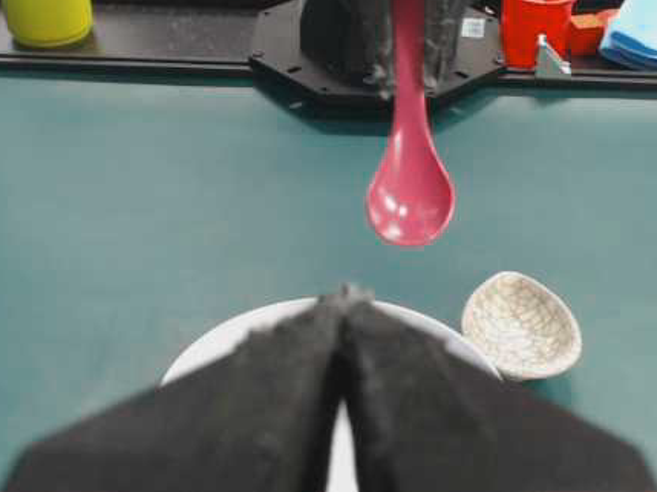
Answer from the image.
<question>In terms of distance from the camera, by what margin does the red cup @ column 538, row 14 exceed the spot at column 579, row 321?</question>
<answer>0.247 metres</answer>
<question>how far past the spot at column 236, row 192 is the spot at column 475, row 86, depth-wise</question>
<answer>0.121 metres</answer>
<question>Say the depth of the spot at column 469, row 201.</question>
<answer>0.655 metres</answer>
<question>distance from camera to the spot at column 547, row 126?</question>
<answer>0.743 metres</answer>
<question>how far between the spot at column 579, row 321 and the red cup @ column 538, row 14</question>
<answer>0.340 metres</answer>
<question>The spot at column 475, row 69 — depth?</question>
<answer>0.782 metres</answer>
